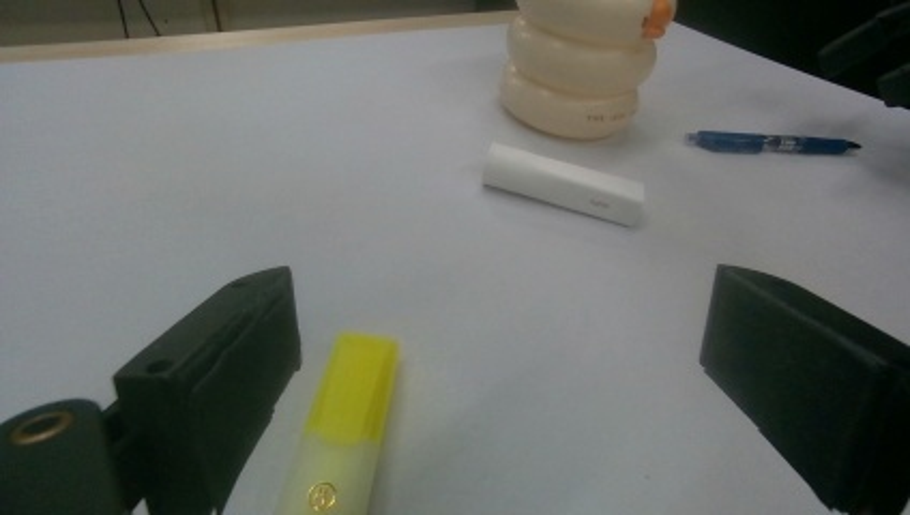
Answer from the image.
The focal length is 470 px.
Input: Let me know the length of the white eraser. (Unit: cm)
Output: around 8.8 centimetres
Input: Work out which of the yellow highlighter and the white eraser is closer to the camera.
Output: the yellow highlighter
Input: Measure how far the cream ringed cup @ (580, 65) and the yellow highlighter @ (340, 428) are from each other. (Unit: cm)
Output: around 25.3 centimetres
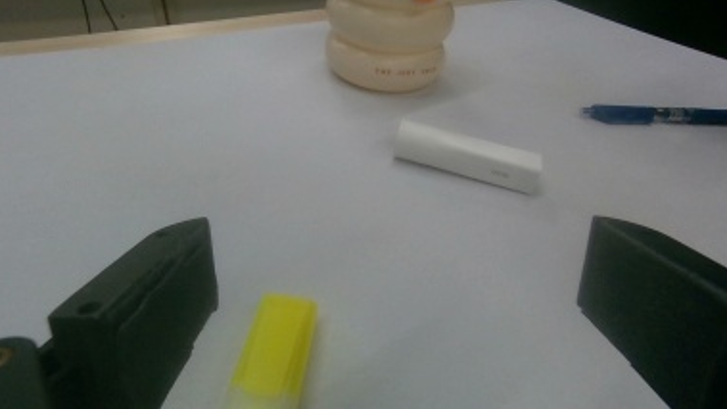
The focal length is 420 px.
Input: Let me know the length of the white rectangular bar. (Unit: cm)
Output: around 8.8 centimetres
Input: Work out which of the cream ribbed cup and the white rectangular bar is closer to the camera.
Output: the white rectangular bar
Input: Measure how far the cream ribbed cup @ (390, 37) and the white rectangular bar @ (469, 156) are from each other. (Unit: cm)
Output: around 11.5 centimetres
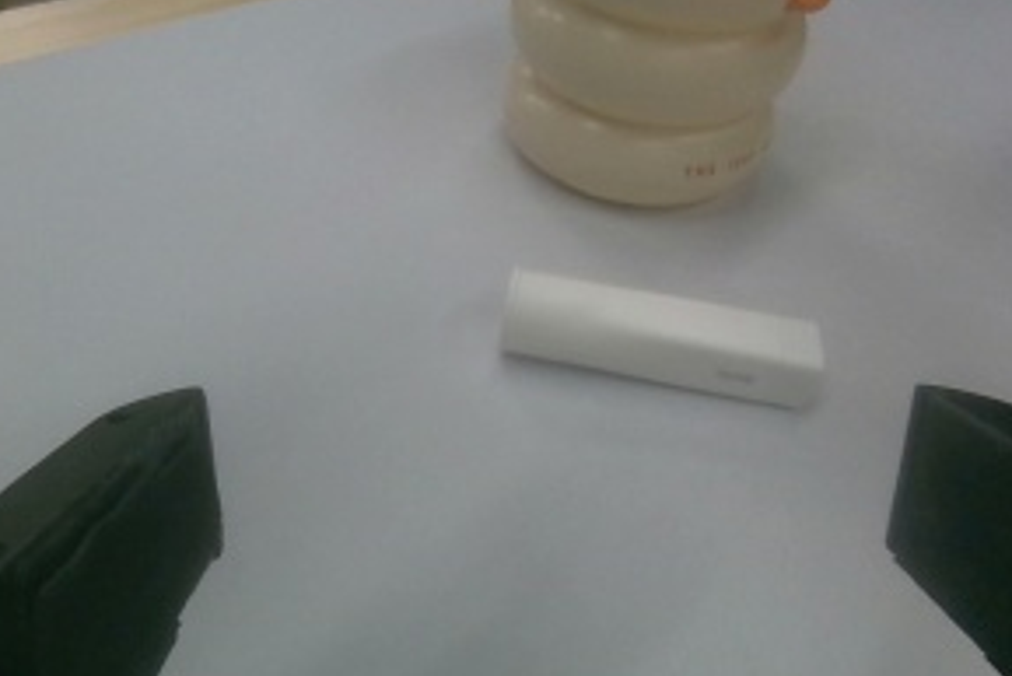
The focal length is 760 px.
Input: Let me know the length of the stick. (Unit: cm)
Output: around 8.8 centimetres
